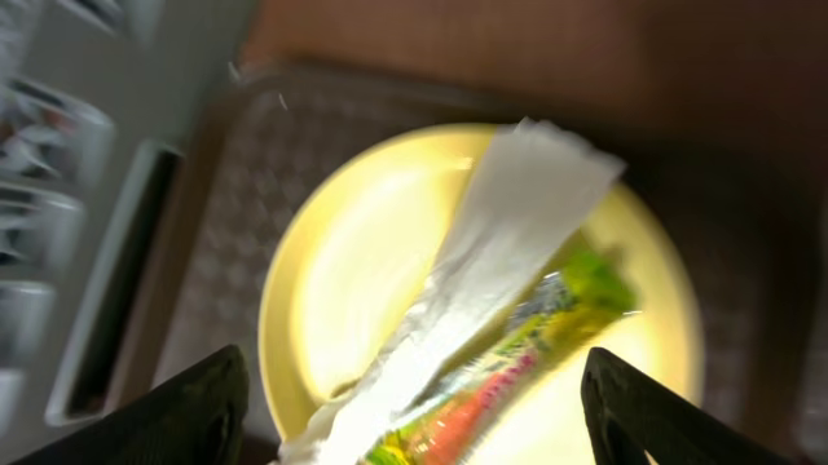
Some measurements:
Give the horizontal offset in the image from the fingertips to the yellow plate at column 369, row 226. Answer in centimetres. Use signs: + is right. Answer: -2.0
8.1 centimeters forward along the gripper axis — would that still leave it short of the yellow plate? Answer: yep
